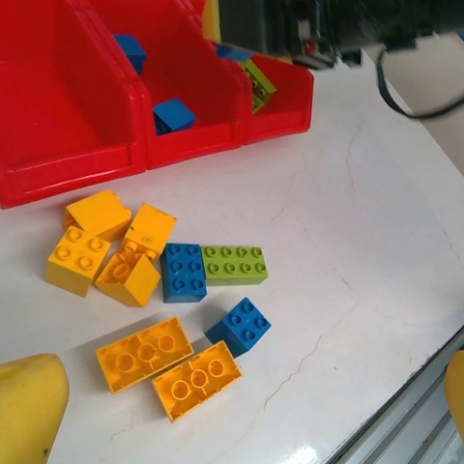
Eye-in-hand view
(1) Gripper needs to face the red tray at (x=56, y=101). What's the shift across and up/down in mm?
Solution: The offset is 190 millimetres to the left and 27 millimetres up.
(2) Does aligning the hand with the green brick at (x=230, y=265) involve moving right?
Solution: no
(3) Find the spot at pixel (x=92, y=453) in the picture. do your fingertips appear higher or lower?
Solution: The fingertips are higher in the picture.
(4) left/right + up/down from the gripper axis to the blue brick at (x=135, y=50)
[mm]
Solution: 126 millimetres to the left and 71 millimetres up to line up with the blue brick at (x=135, y=50).
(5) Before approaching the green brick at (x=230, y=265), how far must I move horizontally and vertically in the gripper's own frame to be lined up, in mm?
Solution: In the gripper frame, pointing the fingers straight at the green brick at (x=230, y=265) calls for a shift of 20 millimetres to the left and 102 millimetres down.
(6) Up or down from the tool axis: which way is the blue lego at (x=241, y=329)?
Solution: For pointing at the blue lego at (x=241, y=329), the required vertical shift in the end effector's frame is down.
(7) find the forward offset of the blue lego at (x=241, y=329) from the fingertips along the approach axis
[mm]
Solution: That'd be 164 millimetres.
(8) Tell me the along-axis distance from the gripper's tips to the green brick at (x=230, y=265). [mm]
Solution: Estimated 224 millimetres.
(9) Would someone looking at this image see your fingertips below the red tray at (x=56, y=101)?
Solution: Yes.
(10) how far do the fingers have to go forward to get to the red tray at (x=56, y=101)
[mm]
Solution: 312 millimetres along the approach axis.
